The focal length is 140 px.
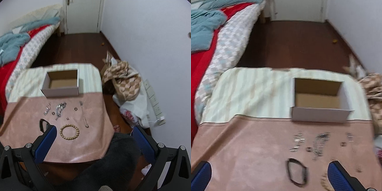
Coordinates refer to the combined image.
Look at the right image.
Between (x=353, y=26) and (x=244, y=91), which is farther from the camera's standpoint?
(x=353, y=26)

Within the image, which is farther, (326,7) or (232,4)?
(326,7)

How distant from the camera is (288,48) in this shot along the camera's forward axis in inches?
61.04

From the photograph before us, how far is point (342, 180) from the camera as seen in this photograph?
0.081 meters

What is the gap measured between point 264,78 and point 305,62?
0.929 metres

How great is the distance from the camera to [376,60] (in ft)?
3.447

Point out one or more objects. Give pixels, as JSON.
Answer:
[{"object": "black band", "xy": [297, 172]}]

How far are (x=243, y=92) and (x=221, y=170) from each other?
0.916 feet

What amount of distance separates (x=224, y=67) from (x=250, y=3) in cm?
125.4

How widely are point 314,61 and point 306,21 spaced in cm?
124.9

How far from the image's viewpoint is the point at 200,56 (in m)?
0.587

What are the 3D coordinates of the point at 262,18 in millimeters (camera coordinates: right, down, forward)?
(-353, -1293, 2068)

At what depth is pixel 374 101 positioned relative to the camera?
2.696 ft

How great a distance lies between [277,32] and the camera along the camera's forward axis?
6.048 ft

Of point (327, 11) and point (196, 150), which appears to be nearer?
point (196, 150)

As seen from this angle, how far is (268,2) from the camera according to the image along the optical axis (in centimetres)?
194.5

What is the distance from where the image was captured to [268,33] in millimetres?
1837

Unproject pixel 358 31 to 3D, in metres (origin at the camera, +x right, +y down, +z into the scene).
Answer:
(0.791, -0.719, 1.290)
